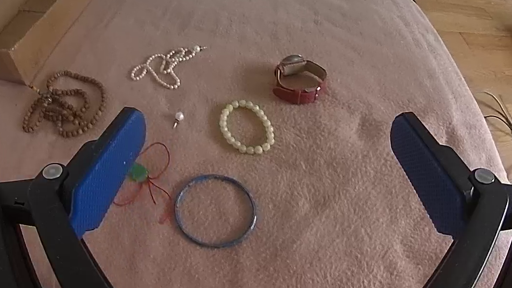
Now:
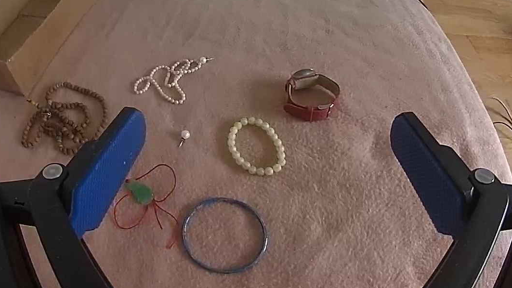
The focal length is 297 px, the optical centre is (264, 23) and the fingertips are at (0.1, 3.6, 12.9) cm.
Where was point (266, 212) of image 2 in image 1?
[255, 188]
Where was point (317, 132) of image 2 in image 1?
[304, 114]
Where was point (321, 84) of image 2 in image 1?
[309, 70]
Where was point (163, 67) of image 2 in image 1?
[159, 55]
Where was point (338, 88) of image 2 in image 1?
[325, 73]
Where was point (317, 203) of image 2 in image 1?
[304, 180]
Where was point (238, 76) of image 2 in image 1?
[231, 63]
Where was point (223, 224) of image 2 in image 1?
[214, 200]
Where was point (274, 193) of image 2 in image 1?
[263, 171]
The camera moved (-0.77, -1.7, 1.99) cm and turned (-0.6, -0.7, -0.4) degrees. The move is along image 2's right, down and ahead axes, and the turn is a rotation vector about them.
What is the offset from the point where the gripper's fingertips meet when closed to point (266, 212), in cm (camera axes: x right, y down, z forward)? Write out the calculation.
In image 1: (255, 188)
Lens distortion: too large to triangulate
Depth ~ 21.6 cm
Right of the camera ~ 0.1 cm
Down from the camera ~ 16.1 cm
From the fingertips = (right, down, depth) - fingertips = (0.1, 16.1, 21.6) - (0.1, 3.6, 12.9) = (0.0, 12.5, 8.7) cm
Between the fingers? no
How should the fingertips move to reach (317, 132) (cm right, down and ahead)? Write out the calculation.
In image 1: (304, 114)
Lens distortion: too large to triangulate
Depth ~ 28.6 cm
Right of the camera ~ 5.3 cm
Down from the camera ~ 11.2 cm
From the fingertips = (right, down, depth) - fingertips = (5.3, 11.2, 28.6) - (0.1, 3.6, 12.9) = (5.2, 7.6, 15.7) cm
Between the fingers? no
